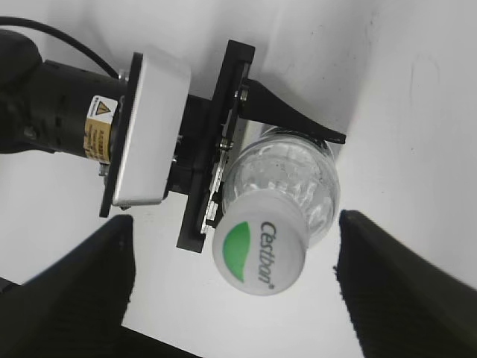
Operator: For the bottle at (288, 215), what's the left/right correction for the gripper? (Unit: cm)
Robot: 1.8 cm right
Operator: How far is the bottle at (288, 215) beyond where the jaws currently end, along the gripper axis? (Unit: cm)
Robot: About 0.6 cm
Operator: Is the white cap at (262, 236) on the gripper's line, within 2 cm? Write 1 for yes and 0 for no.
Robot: 1
